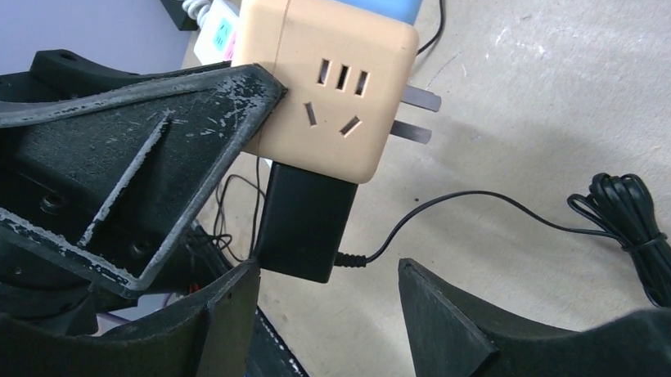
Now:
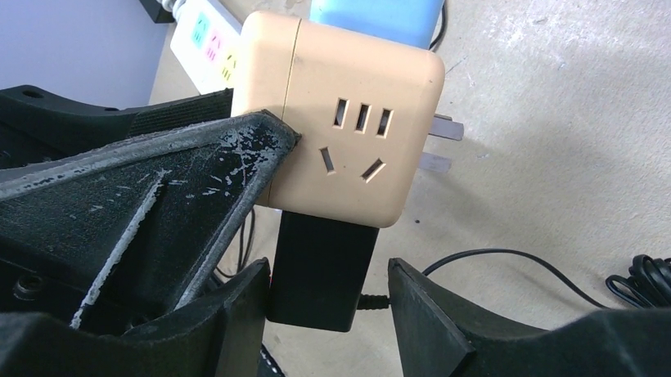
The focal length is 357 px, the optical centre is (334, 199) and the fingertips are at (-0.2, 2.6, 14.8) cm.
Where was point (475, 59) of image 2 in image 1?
[469, 53]
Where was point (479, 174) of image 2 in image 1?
[472, 154]
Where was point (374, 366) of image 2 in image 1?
[376, 337]
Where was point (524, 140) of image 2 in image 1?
[512, 122]
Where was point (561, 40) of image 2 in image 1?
[544, 33]
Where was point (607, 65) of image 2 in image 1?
[583, 54]
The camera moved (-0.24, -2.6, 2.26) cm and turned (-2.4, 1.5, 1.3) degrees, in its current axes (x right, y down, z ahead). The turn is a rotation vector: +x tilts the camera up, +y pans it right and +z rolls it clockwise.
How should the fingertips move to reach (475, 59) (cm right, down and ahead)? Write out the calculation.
In image 1: (469, 53)
Lens distortion: small
Corrected for the turn = (469, 53) rotated by (2.4, -1.5, -1.3) degrees = (457, 34)
Disparity in y = 34 - 59 = -25 px
Pixels from centre = 34 - 199 = -165 px
Depth = (focal length * move down - pixels from centre * move ahead) / disparity = (357 * (-2.6) - (-165) * 2.26) / (-25) = (-928.2 - (-372.9)) / (-25) = -555.3 / (-25) = 22.2 cm
Right of the camera ≈ 8.9 cm
Down from the camera ≈ -8.8 cm
From the fingertips = (right, down, depth) - fingertips = (8.9, -8.8, 22.2) - (-0.2, 2.6, 14.8) = (9.1, -11.4, 7.4) cm
Would closing now pinch that exact spot? no
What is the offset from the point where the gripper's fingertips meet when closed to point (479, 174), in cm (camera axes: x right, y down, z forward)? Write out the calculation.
In image 1: (472, 154)
Lens distortion: small
Corrected for the turn = (472, 154) rotated by (2.4, -1.5, -1.3) degrees = (461, 136)
Disparity in y = 136 - 174 = -38 px
Pixels from centre = 136 - 199 = -63 px
Depth = (focal length * move down - pixels from centre * move ahead) / disparity = (357 * (-2.6) - (-63) * 2.26) / (-38) = (-928.2 - (-142.38)) / (-38) = -785.82 / (-38) = 20.7 cm
Right of the camera = (x - centre x) * depth / focal length = (479 - 334) * 20.7 / 357 = 8.4 cm
Down from the camera = (y - centre y) * depth / focal length = (174 - 199) * 20.7 / 357 = -1.4 cm
From the fingertips = (right, down, depth) - fingertips = (8.4, -1.4, 20.7) - (-0.2, 2.6, 14.8) = (8.6, -4.0, 5.9) cm
Would closing now pinch that exact spot? no
